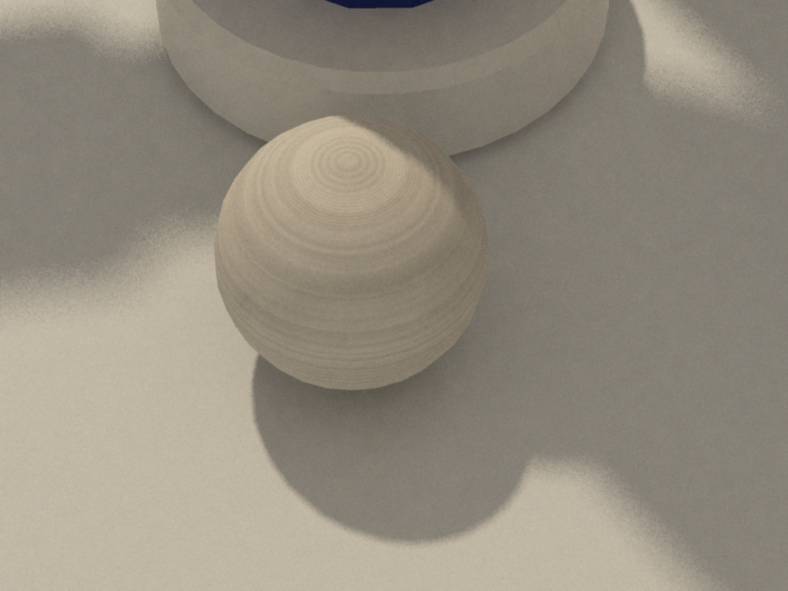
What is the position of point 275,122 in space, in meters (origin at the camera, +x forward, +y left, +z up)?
(0.603, 0.032, 0.046)

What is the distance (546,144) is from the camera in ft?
2.016

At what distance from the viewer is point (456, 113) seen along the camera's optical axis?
1.952 feet

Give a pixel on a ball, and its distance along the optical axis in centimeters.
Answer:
(351, 252), 51.5 centimeters

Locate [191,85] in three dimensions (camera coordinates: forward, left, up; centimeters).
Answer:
(62.0, 5.6, 5.8)

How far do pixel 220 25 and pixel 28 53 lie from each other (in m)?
0.072

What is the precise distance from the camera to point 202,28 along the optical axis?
0.598 m

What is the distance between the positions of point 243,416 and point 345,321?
0.054 metres

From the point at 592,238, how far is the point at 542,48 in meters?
0.052

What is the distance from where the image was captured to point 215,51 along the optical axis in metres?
0.597

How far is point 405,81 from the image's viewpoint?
0.584 m

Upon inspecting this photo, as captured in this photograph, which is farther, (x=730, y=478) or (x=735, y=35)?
(x=735, y=35)

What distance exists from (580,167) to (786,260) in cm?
6.2

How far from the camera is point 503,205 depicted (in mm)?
601

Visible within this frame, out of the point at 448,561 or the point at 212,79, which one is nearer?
the point at 448,561

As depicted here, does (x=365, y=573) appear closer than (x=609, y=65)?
Yes

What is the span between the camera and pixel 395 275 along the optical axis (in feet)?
1.697

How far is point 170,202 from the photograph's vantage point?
1.979 feet
